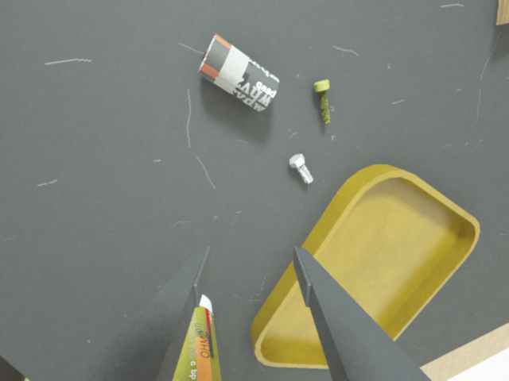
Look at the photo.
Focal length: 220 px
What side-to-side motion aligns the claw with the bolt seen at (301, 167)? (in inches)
right: 1.7 in

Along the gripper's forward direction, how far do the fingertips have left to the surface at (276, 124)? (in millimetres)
about 105 mm

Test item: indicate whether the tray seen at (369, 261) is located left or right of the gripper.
right

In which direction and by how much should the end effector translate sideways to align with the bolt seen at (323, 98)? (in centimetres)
right: 5.9 cm

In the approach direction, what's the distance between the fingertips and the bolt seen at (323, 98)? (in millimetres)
about 105 mm

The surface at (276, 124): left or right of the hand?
right

